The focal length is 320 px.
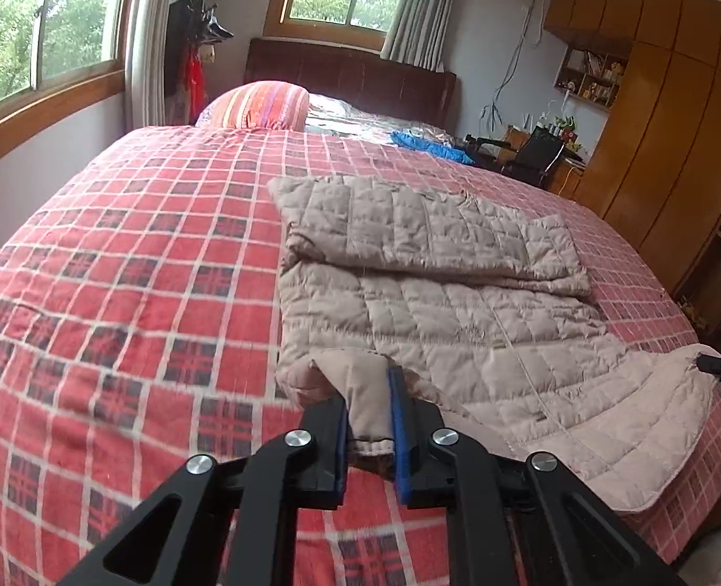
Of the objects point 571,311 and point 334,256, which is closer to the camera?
point 334,256

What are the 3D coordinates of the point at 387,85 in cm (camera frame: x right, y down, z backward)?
(22.0, -178.3, -236.4)

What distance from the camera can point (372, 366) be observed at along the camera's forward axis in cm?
12.0

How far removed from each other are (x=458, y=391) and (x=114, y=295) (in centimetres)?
35.9

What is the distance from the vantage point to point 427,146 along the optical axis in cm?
177.9

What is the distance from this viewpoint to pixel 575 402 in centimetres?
28.3

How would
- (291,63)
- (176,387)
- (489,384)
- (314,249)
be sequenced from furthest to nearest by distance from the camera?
(291,63), (314,249), (489,384), (176,387)

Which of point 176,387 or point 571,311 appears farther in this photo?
point 571,311

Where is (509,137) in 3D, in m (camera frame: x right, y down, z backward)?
(1.437, -1.518, -2.641)

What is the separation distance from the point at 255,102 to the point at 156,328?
55.63 inches

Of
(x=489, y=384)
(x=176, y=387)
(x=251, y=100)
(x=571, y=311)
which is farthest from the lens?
(x=251, y=100)

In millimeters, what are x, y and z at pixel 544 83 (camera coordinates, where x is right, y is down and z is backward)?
(1826, -2111, -2352)

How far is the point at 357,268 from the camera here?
1.164ft

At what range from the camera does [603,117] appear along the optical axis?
6.664 feet

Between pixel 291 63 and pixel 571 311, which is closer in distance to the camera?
pixel 571 311

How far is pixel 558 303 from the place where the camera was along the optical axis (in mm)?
401

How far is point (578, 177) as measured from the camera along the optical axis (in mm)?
1895

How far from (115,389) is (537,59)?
3.63m

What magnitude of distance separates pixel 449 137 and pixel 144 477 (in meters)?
2.90

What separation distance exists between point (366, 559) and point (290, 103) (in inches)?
65.55

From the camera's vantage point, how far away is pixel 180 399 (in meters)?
0.22

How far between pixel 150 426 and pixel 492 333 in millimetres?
339

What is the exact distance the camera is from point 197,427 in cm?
21.0
